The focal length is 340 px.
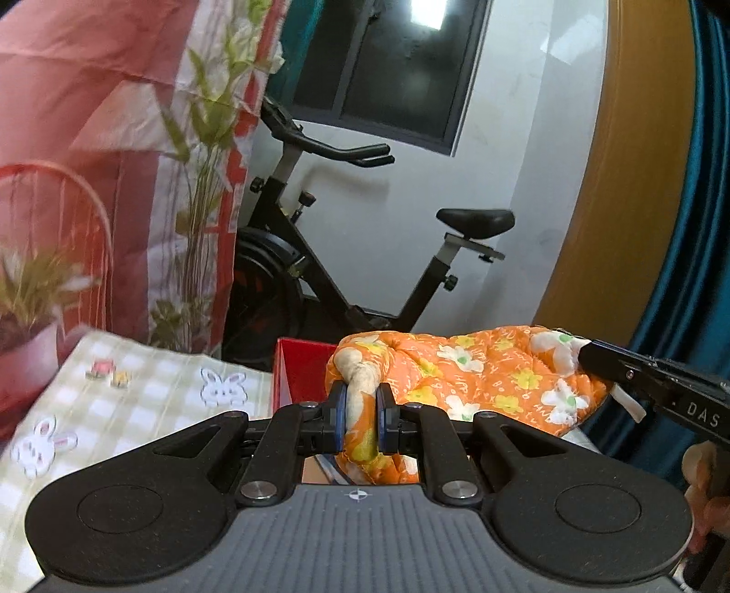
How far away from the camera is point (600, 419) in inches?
30.47

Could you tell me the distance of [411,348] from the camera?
0.187 meters

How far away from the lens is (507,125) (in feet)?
3.630

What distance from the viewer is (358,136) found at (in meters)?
1.213

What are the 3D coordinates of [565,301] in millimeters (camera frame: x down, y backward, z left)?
(-19, -716, -498)

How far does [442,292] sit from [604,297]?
74.4 centimetres

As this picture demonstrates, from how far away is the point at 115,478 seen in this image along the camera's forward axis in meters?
0.052

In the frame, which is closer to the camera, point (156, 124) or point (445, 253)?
point (156, 124)

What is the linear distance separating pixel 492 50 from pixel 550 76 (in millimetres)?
258

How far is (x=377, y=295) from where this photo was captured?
1401 mm

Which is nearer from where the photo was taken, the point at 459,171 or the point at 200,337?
the point at 200,337

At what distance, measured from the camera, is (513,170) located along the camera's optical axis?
1.171 meters

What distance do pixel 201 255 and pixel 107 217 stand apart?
370 millimetres

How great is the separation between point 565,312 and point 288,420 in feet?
2.691

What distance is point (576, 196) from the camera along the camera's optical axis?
74.9 cm

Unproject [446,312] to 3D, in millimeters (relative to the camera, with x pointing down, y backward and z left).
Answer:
(14, -1410, -368)

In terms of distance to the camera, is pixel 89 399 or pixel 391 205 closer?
pixel 89 399

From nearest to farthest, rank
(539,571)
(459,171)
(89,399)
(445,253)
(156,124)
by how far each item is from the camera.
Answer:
1. (539,571)
2. (89,399)
3. (156,124)
4. (445,253)
5. (459,171)

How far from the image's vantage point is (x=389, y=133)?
1250mm

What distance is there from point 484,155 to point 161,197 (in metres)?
1.131

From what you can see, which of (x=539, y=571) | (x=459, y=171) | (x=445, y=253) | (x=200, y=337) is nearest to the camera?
(x=539, y=571)

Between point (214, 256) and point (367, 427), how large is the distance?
0.875 metres

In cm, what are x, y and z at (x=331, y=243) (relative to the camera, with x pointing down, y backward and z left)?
(-26.1, -134.8, 11.3)
